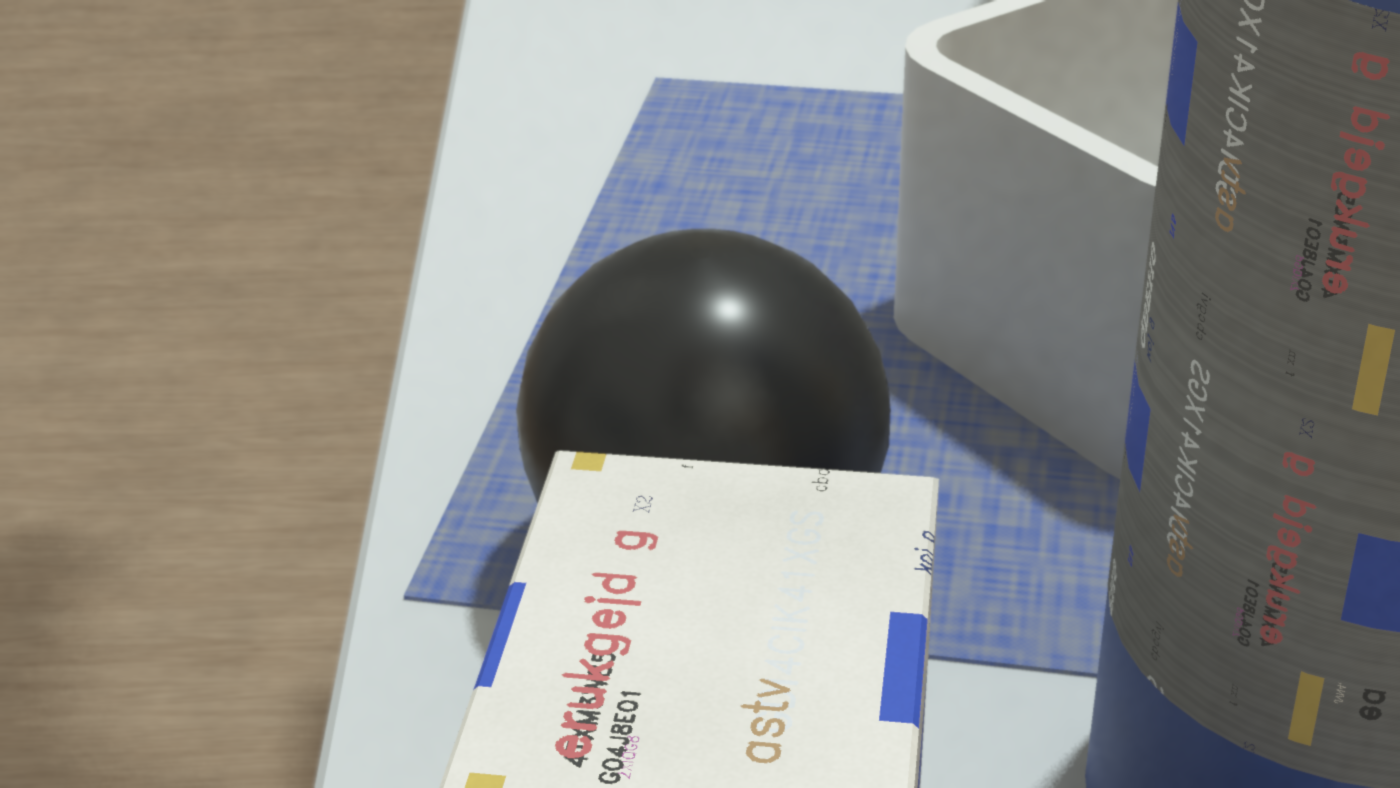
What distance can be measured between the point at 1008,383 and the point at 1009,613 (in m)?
0.068

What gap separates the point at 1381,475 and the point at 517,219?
0.930 feet

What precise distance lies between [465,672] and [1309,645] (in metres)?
0.154

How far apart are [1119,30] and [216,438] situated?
121.0cm

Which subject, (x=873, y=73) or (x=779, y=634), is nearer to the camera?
(x=779, y=634)

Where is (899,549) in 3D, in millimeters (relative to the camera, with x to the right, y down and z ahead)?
(28, 22, 286)

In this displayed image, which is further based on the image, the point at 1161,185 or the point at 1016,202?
the point at 1016,202

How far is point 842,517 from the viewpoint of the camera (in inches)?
11.52

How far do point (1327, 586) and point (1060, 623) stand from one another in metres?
0.108

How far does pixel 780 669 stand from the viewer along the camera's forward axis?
0.873ft

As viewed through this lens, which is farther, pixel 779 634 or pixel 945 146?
pixel 945 146

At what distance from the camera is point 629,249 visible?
14.03 inches

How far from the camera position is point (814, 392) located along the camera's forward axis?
33.9cm

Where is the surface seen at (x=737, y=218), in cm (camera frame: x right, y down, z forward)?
(0.9, -4.2, 49.5)

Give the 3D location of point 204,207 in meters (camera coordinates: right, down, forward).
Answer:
(-0.454, -0.171, 1.877)

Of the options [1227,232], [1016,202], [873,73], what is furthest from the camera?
[873,73]

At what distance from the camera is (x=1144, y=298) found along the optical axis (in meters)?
0.283

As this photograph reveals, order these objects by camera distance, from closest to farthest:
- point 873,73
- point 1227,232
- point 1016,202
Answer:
point 1227,232 < point 1016,202 < point 873,73

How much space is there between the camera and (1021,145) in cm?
39.5

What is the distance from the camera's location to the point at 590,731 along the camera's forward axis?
257 millimetres

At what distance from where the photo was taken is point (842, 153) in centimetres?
52.3

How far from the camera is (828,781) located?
249mm
